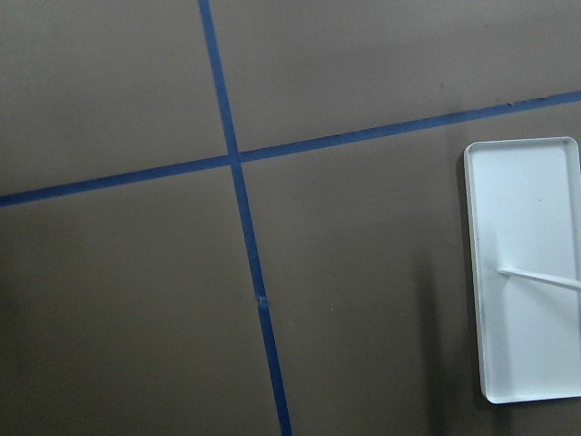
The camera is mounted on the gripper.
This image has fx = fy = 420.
Operator: Camera distance of the spot at x=90, y=307 in cm?
Robot: About 38.5 cm from the camera.
Operator: How far from the camera would you say the spot at x=409, y=156 is in cm?
Robot: It's 39.7 cm away.
Operator: Tell me the distance from the camera to the spot at x=400, y=415. (Unit: cm)
Robot: Approximately 39.1 cm.
Operator: Work out how far the spot at x=518, y=325 is from the spot at x=539, y=49. (Unit: cm)
Robot: I get 26.4 cm.
Operator: depth from camera for the spot at x=518, y=325
(Unit: cm)
Robot: 39.5 cm.
Operator: How far away does the spot at x=411, y=180 sit from the point where this was shot in cm?
Robot: I'd say 39.6 cm.
